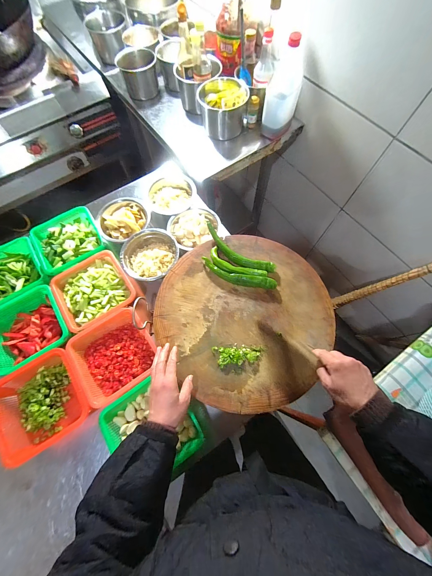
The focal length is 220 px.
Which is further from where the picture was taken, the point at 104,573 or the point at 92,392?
the point at 92,392

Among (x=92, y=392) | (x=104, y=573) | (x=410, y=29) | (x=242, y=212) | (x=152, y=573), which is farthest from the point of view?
(x=242, y=212)

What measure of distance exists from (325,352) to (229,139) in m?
0.84

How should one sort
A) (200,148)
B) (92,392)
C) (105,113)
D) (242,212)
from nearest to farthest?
1. (92,392)
2. (200,148)
3. (105,113)
4. (242,212)

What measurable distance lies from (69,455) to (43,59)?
1.56 meters

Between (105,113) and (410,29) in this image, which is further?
(105,113)

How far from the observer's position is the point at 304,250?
4.190 ft

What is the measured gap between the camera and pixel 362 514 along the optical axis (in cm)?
93.1

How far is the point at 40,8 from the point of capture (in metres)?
1.20

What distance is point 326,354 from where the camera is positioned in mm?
395

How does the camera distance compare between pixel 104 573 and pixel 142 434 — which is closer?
pixel 104 573

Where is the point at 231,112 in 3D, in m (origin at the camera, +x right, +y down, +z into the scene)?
(0.055, -0.611, 0.769)

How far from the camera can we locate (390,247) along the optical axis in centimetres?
86.5

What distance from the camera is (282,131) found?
82.5cm

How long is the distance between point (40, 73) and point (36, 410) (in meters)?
1.42

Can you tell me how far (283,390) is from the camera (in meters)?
0.45

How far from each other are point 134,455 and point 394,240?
1.04 meters

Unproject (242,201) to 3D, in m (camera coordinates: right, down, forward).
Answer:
(0.176, -0.579, 1.468)

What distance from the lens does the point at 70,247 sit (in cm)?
60.2

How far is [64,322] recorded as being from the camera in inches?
20.75

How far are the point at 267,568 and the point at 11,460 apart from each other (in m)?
0.51

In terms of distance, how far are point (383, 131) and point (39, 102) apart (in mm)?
1363

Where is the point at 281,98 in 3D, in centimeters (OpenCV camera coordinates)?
(21.4, -61.6, 71.6)
